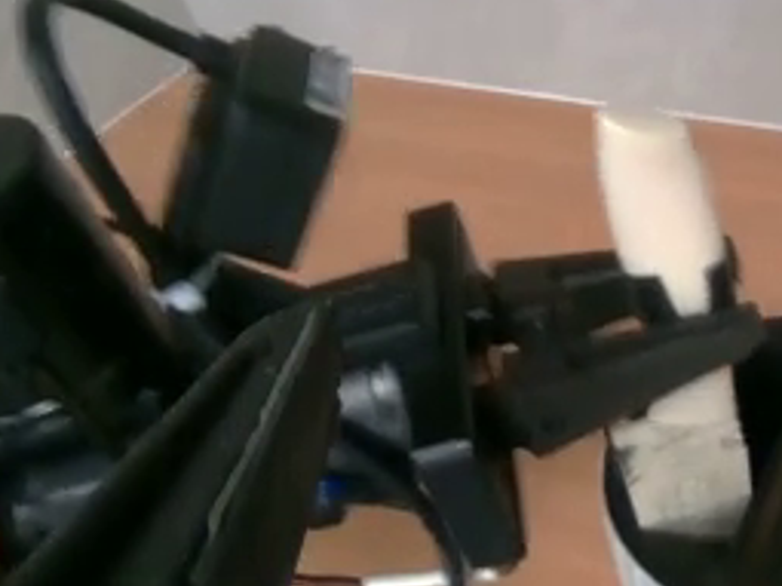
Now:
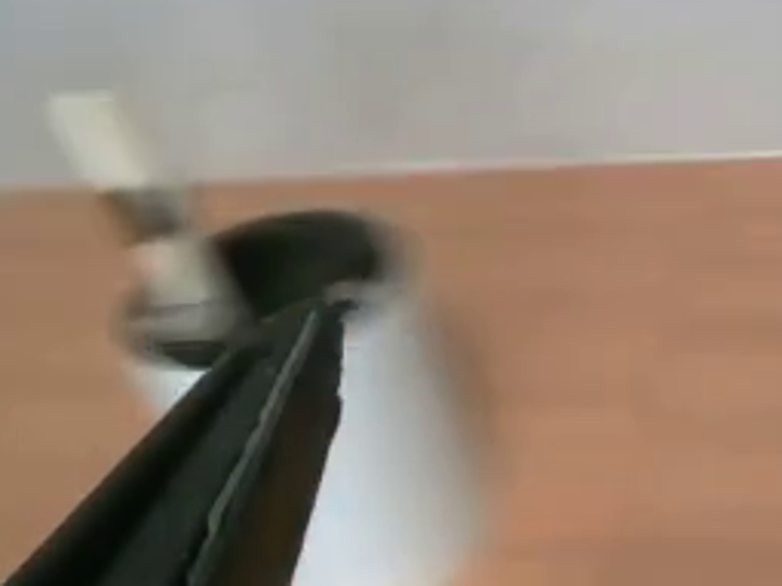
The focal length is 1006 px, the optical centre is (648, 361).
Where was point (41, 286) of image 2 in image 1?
[496, 224]
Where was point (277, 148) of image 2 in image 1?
[770, 101]
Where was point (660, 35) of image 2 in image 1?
out of view
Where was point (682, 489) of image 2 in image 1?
out of view
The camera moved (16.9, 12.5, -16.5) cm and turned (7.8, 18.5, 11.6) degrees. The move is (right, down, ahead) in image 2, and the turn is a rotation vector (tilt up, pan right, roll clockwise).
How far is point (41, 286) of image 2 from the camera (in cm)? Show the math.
Same point in image 1: (496, 224)
Lens distortion: small
Without the rotation = (496, 224) rotated by (-7.8, -18.5, -11.6) degrees = (124, 427)
Shift in y = 427 - 286 = 141 px
Pixels from centre = 427 - 361 = 66 px
Depth = (focal length * move down - pixels from centre * move ahead) / shift = (1006 * 12.5 - 66 * (-16.5)) / 141 = (12575 - (-1089)) / 141 = 13664 / 141 = 96.9 cm
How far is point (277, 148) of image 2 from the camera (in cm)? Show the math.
Same point in image 1: (770, 101)
Lens distortion: small
Without the rotation = (770, 101) rotated by (-7.8, -18.5, -11.6) degrees = (403, 253)
Shift in x = 403 - 277 = 126 px
Pixels from centre = 403 - 648 = -245 px
Depth = (focal length * move right - pixels from centre * move ahead) / shift = (1006 * 16.9 - (-245) * (-16.5)) / 126 = (17001.4 - 4042.5) / 126 = 12958.9 / 126 = 102.8 cm
